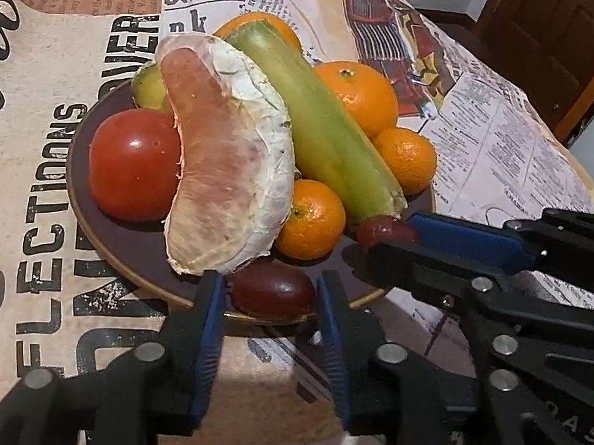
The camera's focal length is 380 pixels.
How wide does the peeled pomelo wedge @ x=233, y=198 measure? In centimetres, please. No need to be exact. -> Roughly 4 centimetres.
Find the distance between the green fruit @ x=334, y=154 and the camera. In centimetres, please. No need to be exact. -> Roughly 16 centimetres.
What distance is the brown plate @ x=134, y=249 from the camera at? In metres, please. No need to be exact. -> Roughly 0.14 metres.
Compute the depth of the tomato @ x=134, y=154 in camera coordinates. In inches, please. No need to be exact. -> Roughly 5 inches.
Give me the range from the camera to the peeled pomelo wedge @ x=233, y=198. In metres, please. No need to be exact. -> Roughly 0.13 metres.
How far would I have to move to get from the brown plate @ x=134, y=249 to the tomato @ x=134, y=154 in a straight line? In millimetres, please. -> Roughly 37 millimetres.
